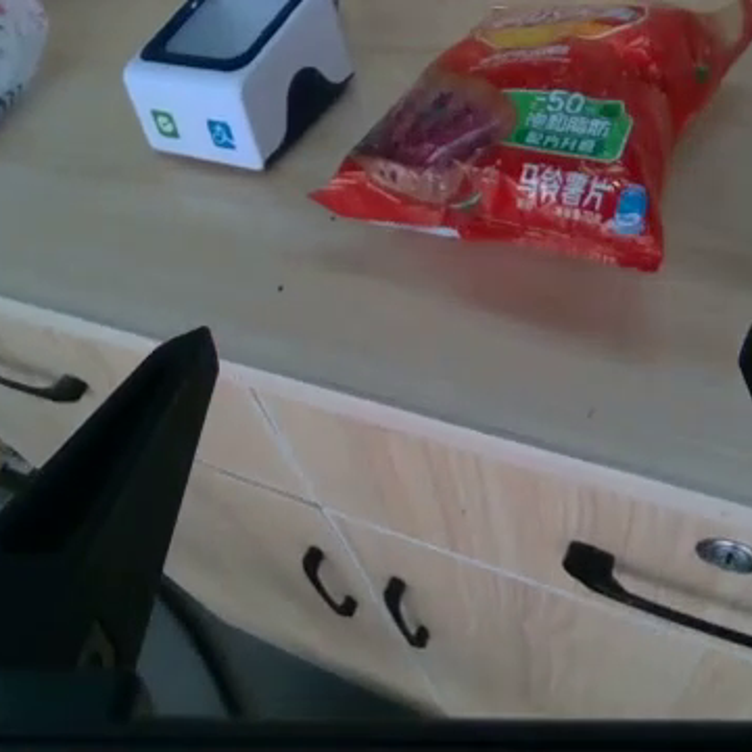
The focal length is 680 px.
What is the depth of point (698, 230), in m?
0.310
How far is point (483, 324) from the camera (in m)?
0.300
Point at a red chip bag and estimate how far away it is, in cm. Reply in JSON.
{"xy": [546, 128], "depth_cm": 28.1}
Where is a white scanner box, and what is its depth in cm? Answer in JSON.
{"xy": [232, 78], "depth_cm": 36.2}
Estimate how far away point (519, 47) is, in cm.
31.9
